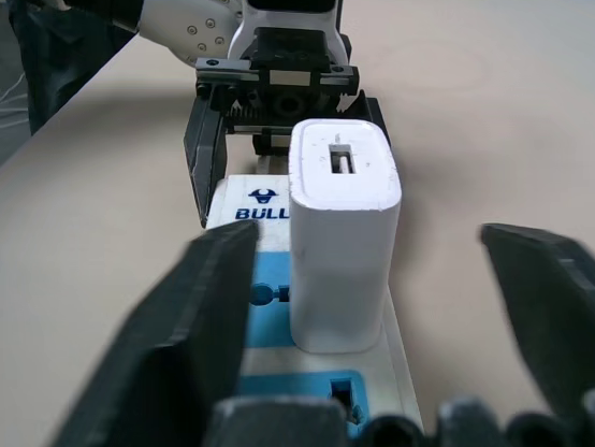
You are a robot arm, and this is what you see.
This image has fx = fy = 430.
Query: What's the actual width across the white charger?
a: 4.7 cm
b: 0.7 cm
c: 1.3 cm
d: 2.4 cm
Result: d: 2.4 cm
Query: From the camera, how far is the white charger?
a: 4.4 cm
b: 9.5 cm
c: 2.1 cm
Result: b: 9.5 cm
